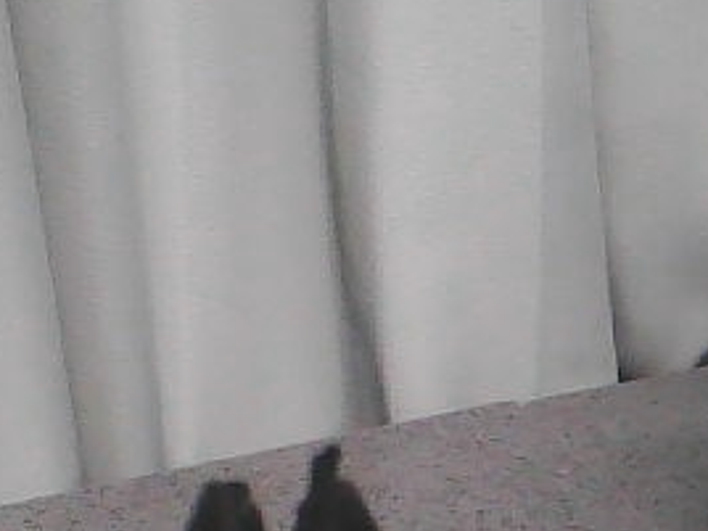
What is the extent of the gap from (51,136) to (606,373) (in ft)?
1.048

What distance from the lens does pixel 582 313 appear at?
2.198ft

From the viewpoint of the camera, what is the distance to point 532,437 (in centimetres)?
64.0

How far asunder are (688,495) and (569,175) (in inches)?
6.10

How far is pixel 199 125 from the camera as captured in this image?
545mm

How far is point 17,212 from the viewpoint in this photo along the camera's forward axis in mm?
526

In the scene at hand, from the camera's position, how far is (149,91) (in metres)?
0.540

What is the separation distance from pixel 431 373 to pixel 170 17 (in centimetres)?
23.3

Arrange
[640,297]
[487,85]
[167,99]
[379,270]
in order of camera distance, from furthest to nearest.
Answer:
[640,297], [379,270], [487,85], [167,99]

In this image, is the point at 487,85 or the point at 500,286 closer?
the point at 487,85

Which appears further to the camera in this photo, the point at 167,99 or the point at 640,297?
the point at 640,297

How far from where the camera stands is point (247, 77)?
55.7cm

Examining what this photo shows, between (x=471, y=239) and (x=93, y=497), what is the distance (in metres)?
0.212

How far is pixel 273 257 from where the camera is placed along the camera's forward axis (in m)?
0.598

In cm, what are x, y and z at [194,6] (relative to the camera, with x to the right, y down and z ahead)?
(-6.5, -10.5, 51.9)

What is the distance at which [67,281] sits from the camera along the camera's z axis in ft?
1.902

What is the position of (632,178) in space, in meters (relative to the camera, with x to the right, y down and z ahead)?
(0.147, -0.046, 0.696)

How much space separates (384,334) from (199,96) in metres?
0.169

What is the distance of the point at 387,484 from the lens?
1.967 ft

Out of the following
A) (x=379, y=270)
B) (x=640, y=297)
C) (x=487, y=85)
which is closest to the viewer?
(x=487, y=85)

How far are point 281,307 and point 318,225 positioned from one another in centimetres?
4.3

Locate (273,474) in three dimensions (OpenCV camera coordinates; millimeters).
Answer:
(-38, 96, 607)

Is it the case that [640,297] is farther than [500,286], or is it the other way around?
[640,297]
